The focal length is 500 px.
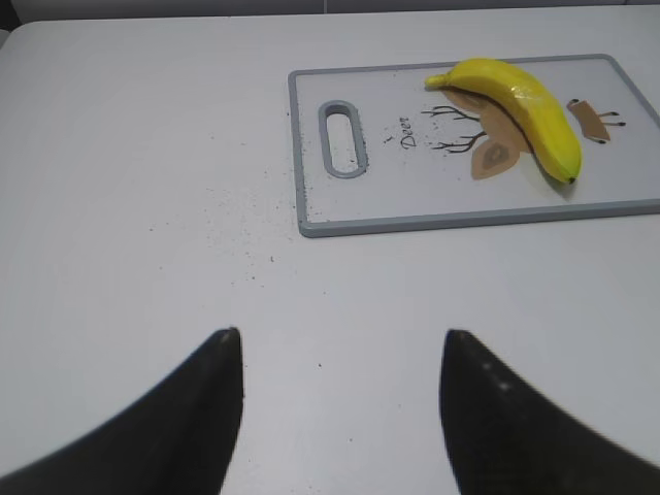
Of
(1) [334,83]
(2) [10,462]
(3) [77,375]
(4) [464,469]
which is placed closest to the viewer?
(4) [464,469]

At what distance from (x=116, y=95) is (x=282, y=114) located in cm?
18.6

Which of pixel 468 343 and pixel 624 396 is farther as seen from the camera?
pixel 624 396

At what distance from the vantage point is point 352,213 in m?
0.430

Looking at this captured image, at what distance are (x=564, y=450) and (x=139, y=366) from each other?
0.333 m

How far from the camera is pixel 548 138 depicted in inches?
17.14

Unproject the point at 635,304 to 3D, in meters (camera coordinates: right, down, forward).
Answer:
(0.221, 0.052, 0.372)

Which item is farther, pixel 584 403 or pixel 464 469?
pixel 584 403

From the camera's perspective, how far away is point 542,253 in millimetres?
403

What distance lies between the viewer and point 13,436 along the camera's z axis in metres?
0.326

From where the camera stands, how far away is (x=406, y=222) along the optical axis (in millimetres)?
422

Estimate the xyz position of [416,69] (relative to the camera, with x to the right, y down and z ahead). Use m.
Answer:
(0.092, -0.178, 0.553)

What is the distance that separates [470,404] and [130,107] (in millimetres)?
524

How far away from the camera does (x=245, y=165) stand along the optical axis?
0.476 m

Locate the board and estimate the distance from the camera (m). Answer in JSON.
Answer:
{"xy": [309, 155], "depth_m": 0.477}

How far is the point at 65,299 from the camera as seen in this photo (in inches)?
15.34

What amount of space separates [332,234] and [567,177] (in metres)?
0.199

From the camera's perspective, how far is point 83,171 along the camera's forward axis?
47.7 cm
